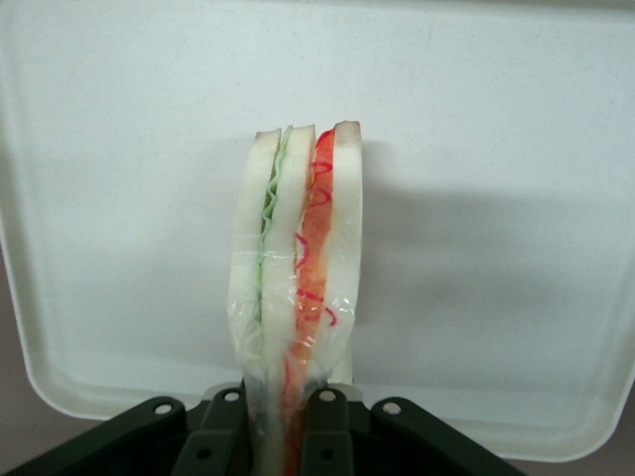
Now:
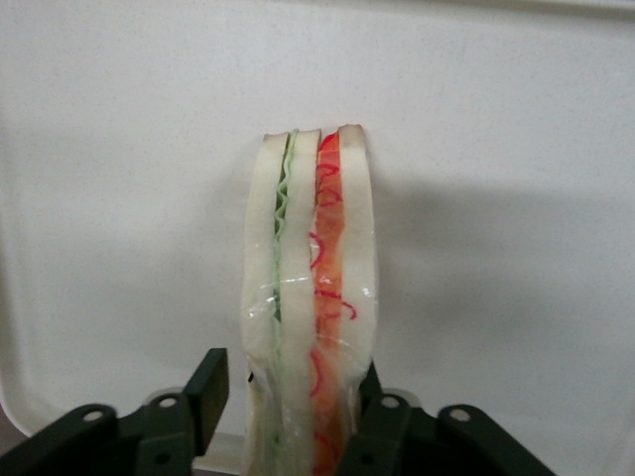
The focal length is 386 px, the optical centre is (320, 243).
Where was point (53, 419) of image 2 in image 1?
[75, 392]
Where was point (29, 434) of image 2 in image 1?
[55, 406]
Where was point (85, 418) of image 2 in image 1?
on the gripper
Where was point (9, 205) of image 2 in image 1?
[32, 194]
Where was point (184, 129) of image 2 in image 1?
[187, 118]
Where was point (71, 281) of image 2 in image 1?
[89, 261]
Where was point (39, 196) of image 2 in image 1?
[58, 185]
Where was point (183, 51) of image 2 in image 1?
[184, 48]
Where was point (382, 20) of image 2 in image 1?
[357, 14]
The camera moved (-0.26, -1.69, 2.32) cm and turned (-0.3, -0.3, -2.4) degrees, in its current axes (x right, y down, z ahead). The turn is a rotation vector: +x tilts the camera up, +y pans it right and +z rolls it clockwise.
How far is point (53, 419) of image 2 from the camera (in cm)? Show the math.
Same point in image 1: (75, 392)
Lens distortion: small
Without the rotation = (75, 392) rotated by (0.3, 0.3, 2.4) degrees = (72, 379)
Shift in y = 379 - 419 = -40 px
Pixels from centre = 379 - 243 = 136 px
Depth = (focal length · move down - pixels from centre · move ahead) / shift = (386 · (-1.69) - 136 · 2.32) / (-40) = (-652.34 - 315.52) / (-40) = -967.86 / (-40) = 24.2 cm
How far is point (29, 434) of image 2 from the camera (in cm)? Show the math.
Same point in image 1: (55, 406)
Lens distortion: small
Without the rotation = (55, 406) rotated by (0.3, 0.3, 2.4) degrees = (52, 392)
Shift in y = 392 - 434 = -42 px
Pixels from centre = 392 - 243 = 149 px
Depth = (focal length · move down - pixels from centre · move ahead) / shift = (386 · (-1.69) - 149 · 2.32) / (-42) = (-652.34 - 345.68) / (-42) = -998.02 / (-42) = 23.8 cm
